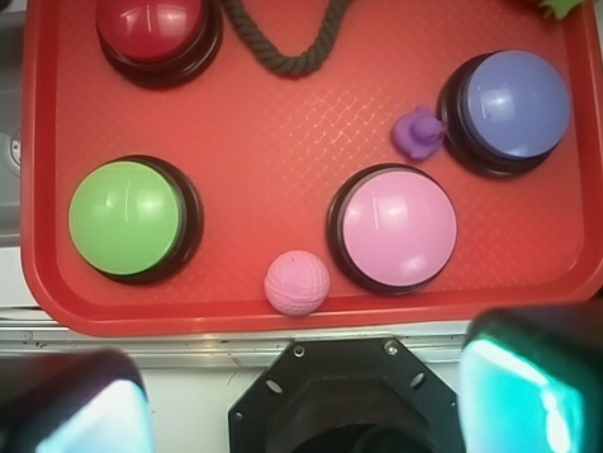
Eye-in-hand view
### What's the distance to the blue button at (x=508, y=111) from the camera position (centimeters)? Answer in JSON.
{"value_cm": 25.5}

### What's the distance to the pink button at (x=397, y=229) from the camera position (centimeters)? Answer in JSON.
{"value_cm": 25.3}

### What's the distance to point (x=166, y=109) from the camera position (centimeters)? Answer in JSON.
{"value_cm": 29.1}

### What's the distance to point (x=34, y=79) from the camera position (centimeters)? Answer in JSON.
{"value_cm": 28.1}

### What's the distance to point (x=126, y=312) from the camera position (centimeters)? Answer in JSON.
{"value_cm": 27.9}

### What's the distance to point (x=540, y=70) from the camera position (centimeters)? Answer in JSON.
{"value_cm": 25.8}

